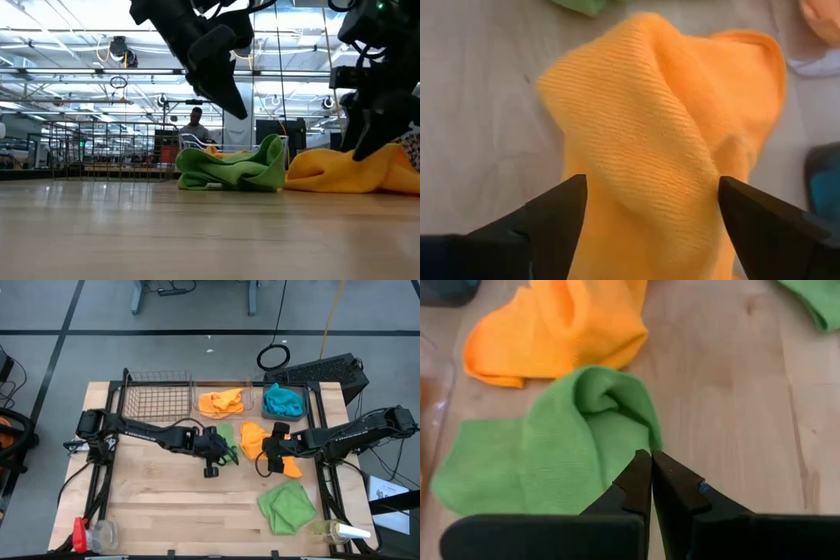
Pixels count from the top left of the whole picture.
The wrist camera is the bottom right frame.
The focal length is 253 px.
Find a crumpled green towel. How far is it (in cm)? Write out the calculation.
Location: (554, 451)
Opposite edges: (443, 504), (653, 406)
Size in pixels = sqrt((653 - 443)^2 + (504 - 406)^2) = 232 px
Physical size: about 15.6 cm
Distance = focal length * physical size / size in pixels = 253 * 15.6 / 232 = 17.0 cm
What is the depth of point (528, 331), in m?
0.23
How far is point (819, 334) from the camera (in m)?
0.23
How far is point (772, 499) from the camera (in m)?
0.19
